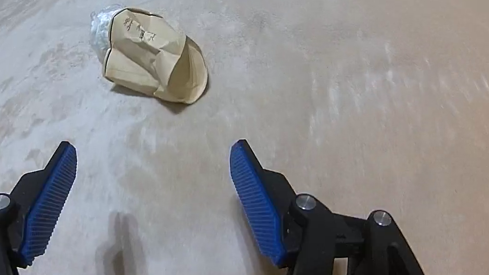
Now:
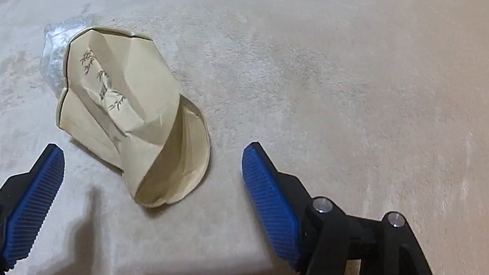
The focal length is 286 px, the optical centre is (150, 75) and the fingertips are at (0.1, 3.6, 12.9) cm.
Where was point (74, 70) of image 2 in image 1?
[118, 31]
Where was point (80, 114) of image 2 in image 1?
[122, 62]
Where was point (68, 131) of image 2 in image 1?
[111, 77]
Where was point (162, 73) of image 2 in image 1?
[173, 28]
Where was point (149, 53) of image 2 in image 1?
[163, 24]
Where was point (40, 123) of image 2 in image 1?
[83, 88]
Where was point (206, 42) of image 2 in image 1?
[197, 17]
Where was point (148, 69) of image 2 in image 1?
[164, 27]
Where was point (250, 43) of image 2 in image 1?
[226, 13]
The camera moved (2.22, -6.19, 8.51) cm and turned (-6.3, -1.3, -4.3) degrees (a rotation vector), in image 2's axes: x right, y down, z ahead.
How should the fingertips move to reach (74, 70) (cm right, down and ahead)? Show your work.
Match in image 1: (118, 31)
Lens distortion: small
Corrected for the turn = (118, 31) rotated by (6.3, 1.3, 4.3) degrees = (129, -4)
Shift in y = -4 - 70 = -74 px
Pixels from centre = -4 - 75 = -79 px
Depth = (focal length * move down - pixels from centre * move ahead) / shift = (286 * (-6.19) - (-79) * 8.51) / (-74) = (-1770.34 - (-672.29)) / (-74) = -1098.05 / (-74) = 14.8 cm
Right of the camera = (x - centre x) * depth / focal length = (74 - 150) * 14.8 / 286 = -3.9 cm
Down from the camera = (y - centre y) * depth / focal length = (70 - 75) * 14.8 / 286 = -0.3 cm
From the fingertips = (right, down, depth) - fingertips = (-3.9, -0.3, 14.8) - (0.1, 3.6, 12.9) = (-4.0, -3.9, 1.9) cm
Would the fingertips close on that exact spot? no
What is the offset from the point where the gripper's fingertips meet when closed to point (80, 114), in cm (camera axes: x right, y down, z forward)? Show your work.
Match in image 1: (122, 62)
Lens distortion: small
Corrected for the turn = (122, 62) rotated by (6.3, 1.3, 4.3) degrees = (131, 28)
Shift in y = 28 - 114 = -86 px
Pixels from centre = 28 - 75 = -47 px
Depth = (focal length * move down - pixels from centre * move ahead) / shift = (286 * (-6.19) - (-47) * 8.51) / (-86) = (-1770.34 - (-399.97)) / (-86) = -1370.37 / (-86) = 15.9 cm
Right of the camera = (x - centre x) * depth / focal length = (80 - 150) * 15.9 / 286 = -3.9 cm
Down from the camera = (y - centre y) * depth / focal length = (114 - 75) * 15.9 / 286 = 2.2 cm
From the fingertips = (right, down, depth) - fingertips = (-3.9, 2.2, 15.9) - (0.1, 3.6, 12.9) = (-4.0, -1.4, 3.0) cm
Would the fingertips close on that exact spot? no
